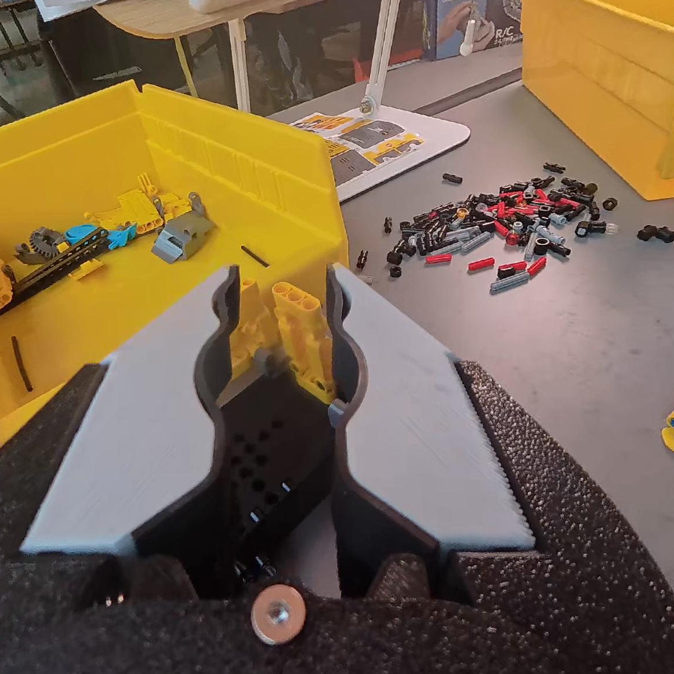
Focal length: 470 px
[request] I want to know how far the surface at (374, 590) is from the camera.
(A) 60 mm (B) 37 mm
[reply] A
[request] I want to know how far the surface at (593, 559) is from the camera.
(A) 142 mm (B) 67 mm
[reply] B
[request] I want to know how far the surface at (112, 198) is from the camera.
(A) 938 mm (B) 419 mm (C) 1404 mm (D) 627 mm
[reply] B
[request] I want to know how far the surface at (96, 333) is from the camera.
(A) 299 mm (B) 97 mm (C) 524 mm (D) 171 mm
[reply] A
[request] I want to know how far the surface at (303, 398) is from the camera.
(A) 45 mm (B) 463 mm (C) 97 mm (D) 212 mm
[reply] D
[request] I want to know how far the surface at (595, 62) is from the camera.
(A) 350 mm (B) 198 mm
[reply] A
